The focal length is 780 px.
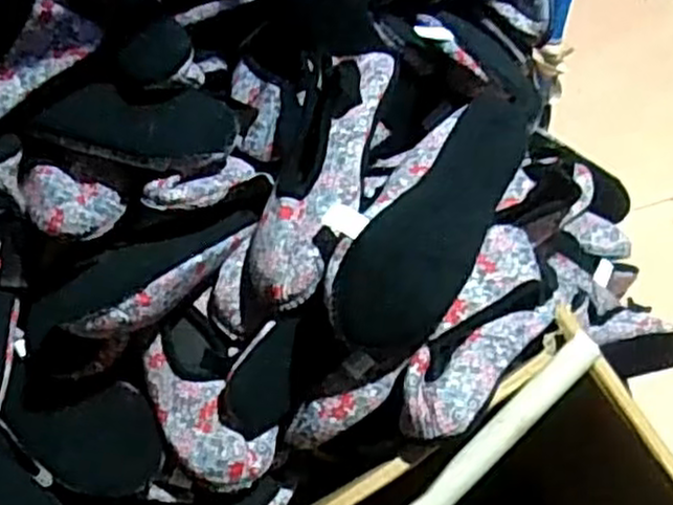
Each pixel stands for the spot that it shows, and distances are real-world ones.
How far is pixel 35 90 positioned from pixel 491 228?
1.390 ft

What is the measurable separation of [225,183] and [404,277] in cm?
18.8

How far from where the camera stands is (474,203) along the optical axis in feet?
2.12

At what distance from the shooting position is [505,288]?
63.4cm

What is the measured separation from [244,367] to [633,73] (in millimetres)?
981

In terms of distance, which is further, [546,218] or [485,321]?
[546,218]

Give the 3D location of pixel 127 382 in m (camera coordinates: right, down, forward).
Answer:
(-0.182, 0.113, 0.668)

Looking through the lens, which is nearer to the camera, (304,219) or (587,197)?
(304,219)

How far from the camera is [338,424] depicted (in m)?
0.62

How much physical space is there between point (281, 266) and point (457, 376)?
0.539 ft

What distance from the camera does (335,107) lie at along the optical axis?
2.250ft

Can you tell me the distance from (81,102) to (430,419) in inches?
16.45

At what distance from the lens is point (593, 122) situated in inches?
50.68

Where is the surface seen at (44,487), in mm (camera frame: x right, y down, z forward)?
(-245, 197, 643)

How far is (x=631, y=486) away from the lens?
1.985 feet

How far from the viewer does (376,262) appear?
598 mm

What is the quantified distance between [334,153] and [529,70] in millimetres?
327

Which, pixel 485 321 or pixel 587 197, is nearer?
pixel 485 321

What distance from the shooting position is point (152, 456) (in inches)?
25.60

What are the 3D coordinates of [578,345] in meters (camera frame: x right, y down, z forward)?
(0.191, 0.073, 0.624)

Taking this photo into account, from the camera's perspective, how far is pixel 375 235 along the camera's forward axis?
59.7cm
